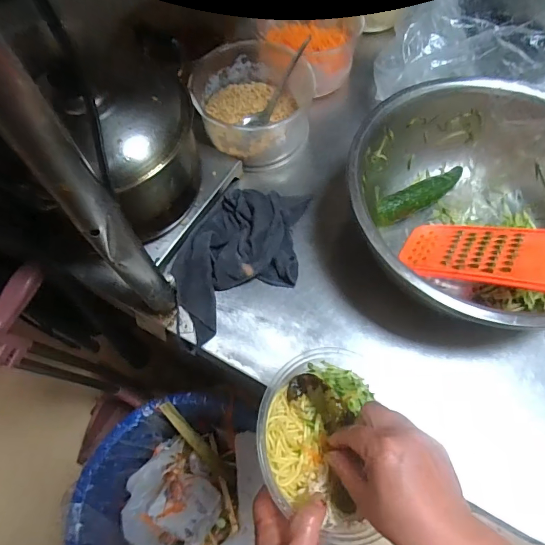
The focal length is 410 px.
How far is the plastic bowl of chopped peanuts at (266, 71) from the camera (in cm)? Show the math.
Edge pixels: (251, 39), (251, 169)
True size ~ 19.8 cm
Apparent size = 169 - 39 = 130 px
Distance from the camera = focal length * true size / apparent size = 410 * 19.8 / 130 = 62.4 cm
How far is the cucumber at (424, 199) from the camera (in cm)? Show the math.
Edge pixels: (376, 214), (461, 176)
True size ~ 13.0 cm
Apparent size = sqrt((461 - 376)**2 + (214 - 176)**2) = 93 px
Distance from the camera = focal length * true size / apparent size = 410 * 13.0 / 93 = 57.3 cm
